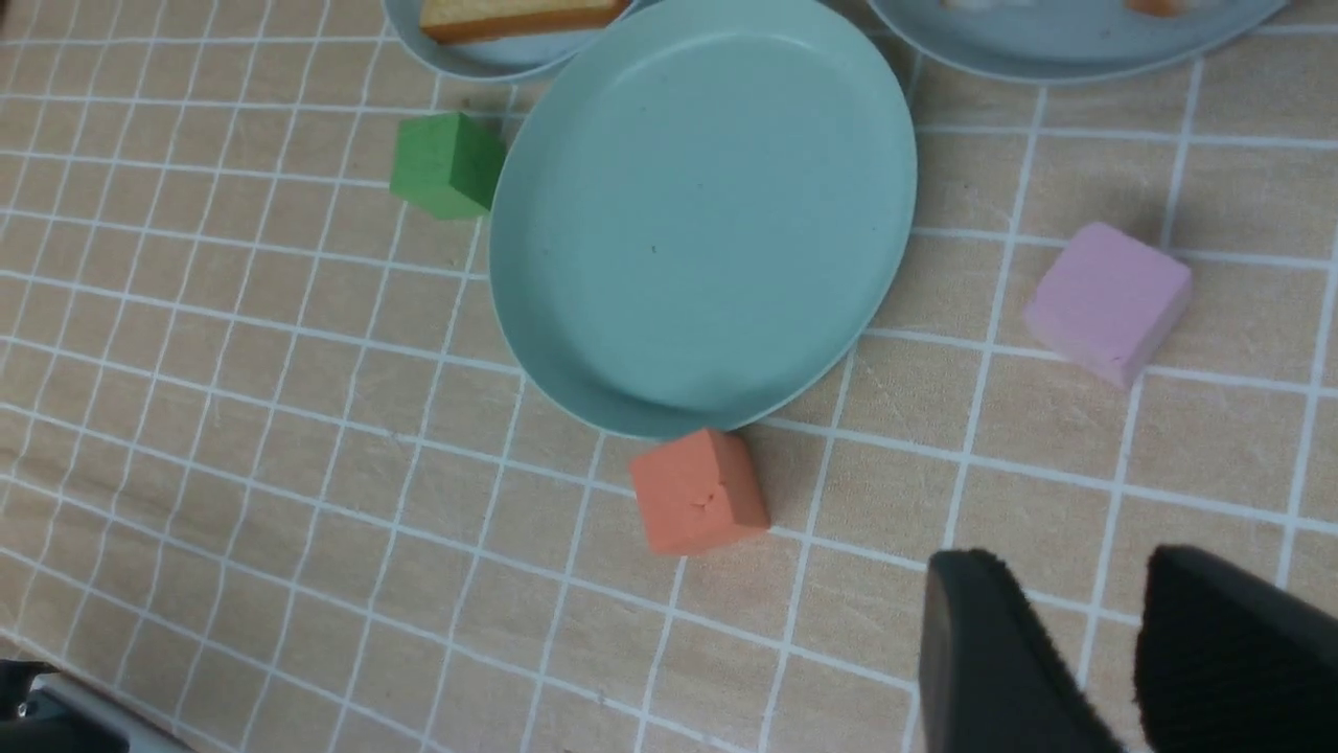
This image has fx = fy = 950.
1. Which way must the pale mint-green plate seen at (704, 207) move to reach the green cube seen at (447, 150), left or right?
left
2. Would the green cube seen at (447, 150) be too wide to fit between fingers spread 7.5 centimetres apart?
no
